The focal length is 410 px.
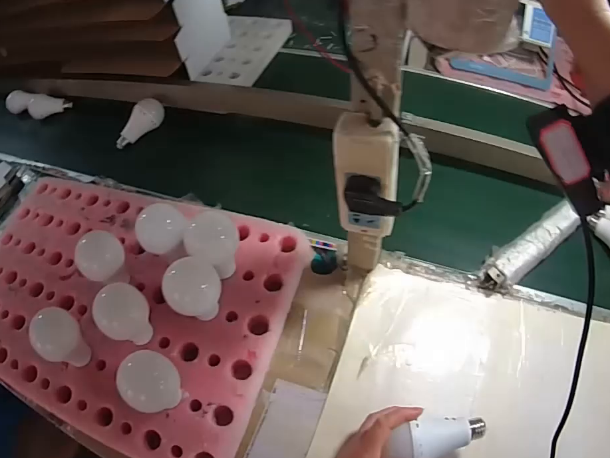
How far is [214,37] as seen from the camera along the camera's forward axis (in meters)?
0.86

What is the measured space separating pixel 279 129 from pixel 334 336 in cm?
55.2

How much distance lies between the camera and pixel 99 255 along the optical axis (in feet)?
1.53

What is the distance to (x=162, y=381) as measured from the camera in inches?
14.99

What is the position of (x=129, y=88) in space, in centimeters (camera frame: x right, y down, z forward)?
(-38.9, -31.6, 81.7)

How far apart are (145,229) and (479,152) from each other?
0.55 meters

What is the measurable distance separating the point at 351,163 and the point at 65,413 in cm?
45.9

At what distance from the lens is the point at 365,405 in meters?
0.46

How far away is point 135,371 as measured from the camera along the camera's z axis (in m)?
0.37

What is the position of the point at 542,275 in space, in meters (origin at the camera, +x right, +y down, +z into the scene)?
(0.374, 0.072, 0.560)

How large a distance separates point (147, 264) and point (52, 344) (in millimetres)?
185

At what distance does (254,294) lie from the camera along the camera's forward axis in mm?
521

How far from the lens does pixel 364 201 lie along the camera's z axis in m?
0.36

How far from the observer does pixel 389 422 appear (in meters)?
0.38

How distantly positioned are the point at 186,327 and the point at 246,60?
2.067 ft

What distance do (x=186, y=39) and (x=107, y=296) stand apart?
1.919ft

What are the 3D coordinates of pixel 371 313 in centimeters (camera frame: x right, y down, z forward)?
(8.8, 11.0, 52.4)

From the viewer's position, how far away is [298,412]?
1.501ft
